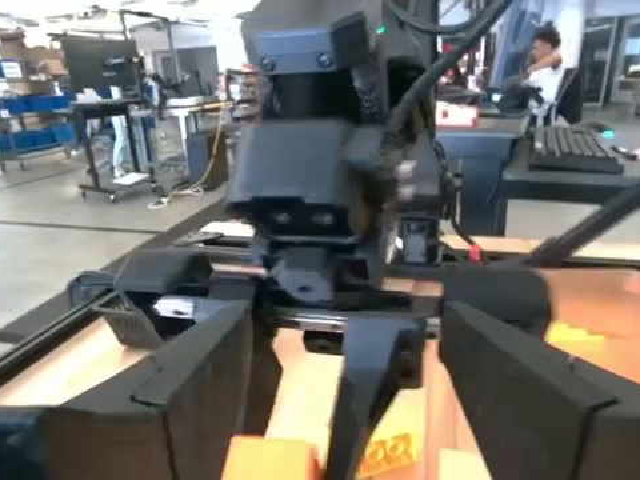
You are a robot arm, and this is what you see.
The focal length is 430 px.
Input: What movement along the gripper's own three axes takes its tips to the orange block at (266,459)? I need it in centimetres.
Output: Left 2.3 centimeters / down 4.9 centimeters / forward 0.2 centimeters.
